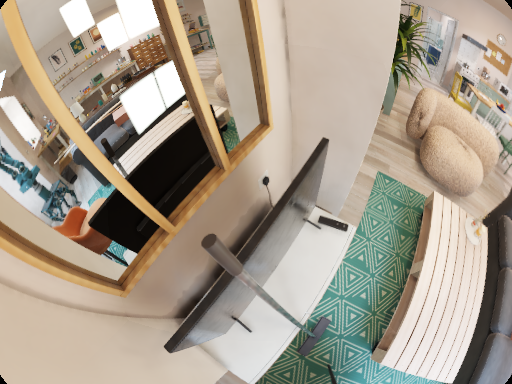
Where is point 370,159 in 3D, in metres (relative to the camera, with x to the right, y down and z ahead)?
(1.171, -0.332, 1.677)

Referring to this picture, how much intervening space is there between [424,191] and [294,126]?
160.1 cm

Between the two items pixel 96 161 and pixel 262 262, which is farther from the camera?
pixel 262 262

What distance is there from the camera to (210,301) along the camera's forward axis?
334mm

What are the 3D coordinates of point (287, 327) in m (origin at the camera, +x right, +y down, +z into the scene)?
(0.134, 0.574, 0.654)

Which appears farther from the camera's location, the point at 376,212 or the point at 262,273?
the point at 376,212

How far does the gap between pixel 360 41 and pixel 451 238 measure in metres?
1.42

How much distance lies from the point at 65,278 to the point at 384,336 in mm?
1485

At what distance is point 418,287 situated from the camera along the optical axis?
73.4cm

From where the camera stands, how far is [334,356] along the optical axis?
831 millimetres

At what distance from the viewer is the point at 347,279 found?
112.2 centimetres

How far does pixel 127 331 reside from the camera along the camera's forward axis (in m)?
0.39

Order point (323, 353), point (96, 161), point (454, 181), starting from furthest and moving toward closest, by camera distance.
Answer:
point (454, 181) > point (323, 353) > point (96, 161)

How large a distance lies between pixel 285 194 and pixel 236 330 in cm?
65.5

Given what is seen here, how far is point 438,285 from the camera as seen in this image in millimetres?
690

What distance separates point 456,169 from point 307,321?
72.56 inches

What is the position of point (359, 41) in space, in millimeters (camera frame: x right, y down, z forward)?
(329, -478, 403)

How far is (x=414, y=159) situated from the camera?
1596 mm

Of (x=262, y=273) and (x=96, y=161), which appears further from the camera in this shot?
(x=262, y=273)

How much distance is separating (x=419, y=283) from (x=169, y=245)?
1.34 metres

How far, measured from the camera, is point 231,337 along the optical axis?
0.65 metres

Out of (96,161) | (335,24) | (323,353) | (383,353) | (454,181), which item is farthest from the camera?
(454,181)

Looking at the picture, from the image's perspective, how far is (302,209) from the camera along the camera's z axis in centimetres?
63.1
